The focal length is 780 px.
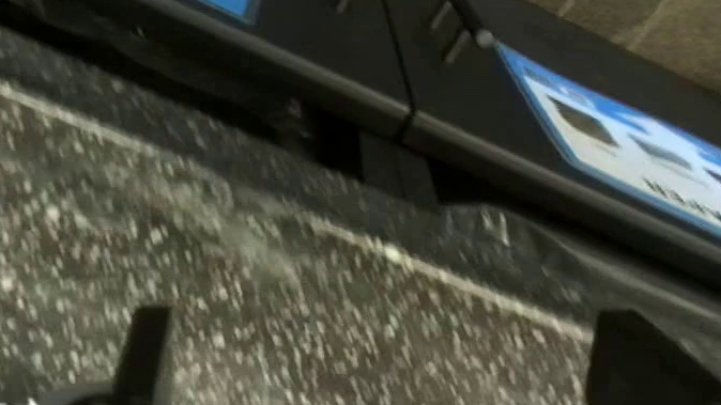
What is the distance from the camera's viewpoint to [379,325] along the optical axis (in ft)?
0.793

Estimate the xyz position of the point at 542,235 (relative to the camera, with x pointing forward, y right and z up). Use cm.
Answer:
(43.4, 9.4, -1.8)

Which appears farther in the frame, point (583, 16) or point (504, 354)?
point (583, 16)

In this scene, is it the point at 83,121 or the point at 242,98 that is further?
the point at 242,98

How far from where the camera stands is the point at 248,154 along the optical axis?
231mm

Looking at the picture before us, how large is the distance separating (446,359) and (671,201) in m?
0.277

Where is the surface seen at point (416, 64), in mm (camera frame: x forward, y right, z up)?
(468, 31, 80)

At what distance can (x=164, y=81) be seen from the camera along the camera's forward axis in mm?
402

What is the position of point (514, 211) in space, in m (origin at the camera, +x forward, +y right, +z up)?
(0.430, 0.079, -0.005)

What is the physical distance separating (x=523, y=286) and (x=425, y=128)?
0.168m

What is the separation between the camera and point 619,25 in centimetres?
106.3

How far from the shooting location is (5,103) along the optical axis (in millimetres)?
200

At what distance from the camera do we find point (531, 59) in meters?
0.644

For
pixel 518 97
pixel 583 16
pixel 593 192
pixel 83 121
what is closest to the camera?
pixel 83 121

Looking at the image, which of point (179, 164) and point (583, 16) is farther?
point (583, 16)

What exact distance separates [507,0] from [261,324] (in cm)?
70.3

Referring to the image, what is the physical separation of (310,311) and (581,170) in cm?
25.2

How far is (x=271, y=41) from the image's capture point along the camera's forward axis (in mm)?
384

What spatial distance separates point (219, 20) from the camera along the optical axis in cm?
37.7

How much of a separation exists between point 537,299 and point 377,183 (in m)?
0.129

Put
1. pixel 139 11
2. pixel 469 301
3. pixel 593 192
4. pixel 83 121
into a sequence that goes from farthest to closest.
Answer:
pixel 593 192 → pixel 139 11 → pixel 469 301 → pixel 83 121

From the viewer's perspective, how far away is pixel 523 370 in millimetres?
252

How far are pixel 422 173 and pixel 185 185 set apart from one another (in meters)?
0.195
